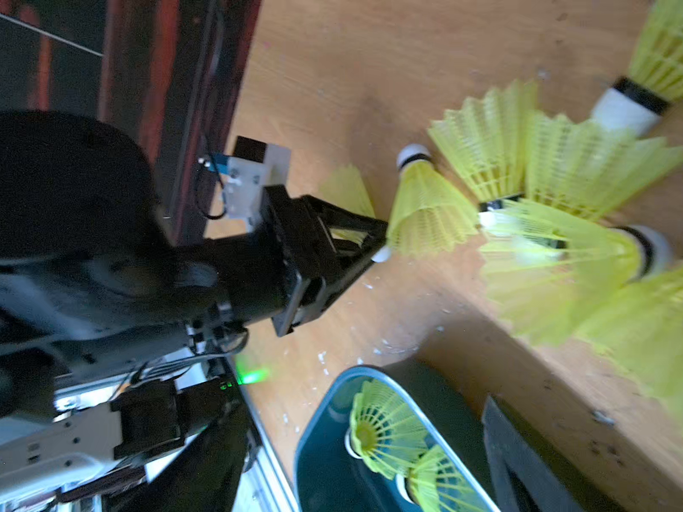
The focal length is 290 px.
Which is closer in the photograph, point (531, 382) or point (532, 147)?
point (532, 147)

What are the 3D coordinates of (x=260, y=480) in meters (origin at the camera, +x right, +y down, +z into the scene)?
(-0.110, 0.285, 0.398)

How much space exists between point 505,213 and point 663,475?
0.14 meters

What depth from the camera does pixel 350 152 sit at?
28.8 cm

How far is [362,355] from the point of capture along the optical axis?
0.27m

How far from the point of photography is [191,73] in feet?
1.58

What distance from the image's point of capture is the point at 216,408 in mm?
433

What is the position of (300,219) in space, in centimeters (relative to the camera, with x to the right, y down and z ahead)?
(-2.3, -2.0, 16.7)

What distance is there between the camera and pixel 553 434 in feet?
0.55

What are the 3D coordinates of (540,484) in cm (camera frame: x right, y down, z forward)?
(5.1, 5.5, 7.2)

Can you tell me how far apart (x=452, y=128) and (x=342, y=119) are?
6.31 inches

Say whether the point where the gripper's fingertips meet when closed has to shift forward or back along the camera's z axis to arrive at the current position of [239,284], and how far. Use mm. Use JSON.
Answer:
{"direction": "forward", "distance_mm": 65}

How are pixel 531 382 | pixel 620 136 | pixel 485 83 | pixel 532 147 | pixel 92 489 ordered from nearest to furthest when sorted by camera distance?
pixel 620 136, pixel 532 147, pixel 531 382, pixel 485 83, pixel 92 489

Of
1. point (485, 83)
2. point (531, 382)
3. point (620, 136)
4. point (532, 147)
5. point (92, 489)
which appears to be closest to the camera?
point (620, 136)

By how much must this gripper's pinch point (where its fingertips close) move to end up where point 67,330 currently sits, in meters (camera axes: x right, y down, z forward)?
(-0.113, -0.023, 0.023)

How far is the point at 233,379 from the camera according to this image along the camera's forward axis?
460mm

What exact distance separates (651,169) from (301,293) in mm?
179

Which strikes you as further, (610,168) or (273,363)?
(273,363)

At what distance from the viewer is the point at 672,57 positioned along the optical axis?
0.12 metres

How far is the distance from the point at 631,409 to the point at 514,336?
6.1cm

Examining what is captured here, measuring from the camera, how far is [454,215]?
19.6 cm

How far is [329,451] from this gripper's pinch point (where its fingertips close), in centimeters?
19.1

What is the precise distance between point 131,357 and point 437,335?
19.4 centimetres

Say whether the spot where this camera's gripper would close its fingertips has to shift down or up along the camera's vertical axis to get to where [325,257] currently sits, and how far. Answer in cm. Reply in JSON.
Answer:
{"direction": "up", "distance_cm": 5.0}

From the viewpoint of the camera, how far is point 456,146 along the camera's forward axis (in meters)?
0.17

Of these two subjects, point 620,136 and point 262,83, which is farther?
point 262,83

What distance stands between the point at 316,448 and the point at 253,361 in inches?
8.03
